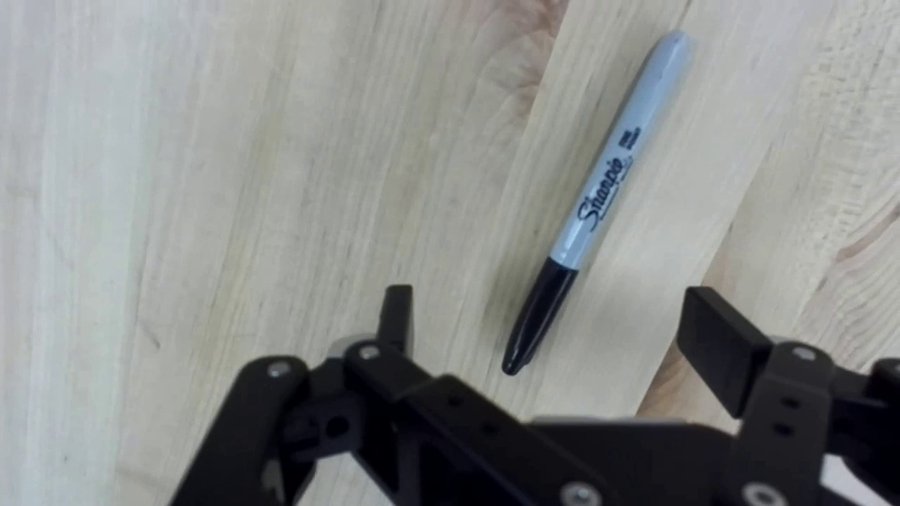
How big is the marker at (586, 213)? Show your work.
Physical size ≈ 13.7 cm
Edge pixels: (504, 371), (681, 31)
Size in pixels = √((681 - 504)² + (371 - 31)²) = 383 px
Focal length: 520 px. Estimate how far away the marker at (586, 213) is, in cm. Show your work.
Depth = focal length · physical size / size in pixels = 520 · 13.7 / 383 = 18.6 cm
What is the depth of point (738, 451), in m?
0.078
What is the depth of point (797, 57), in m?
0.176
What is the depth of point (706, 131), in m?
0.185
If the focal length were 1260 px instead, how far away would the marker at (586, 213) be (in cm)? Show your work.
Depth = focal length · physical size / size in pixels = 1260 · 13.7 / 383 = 45.1 cm
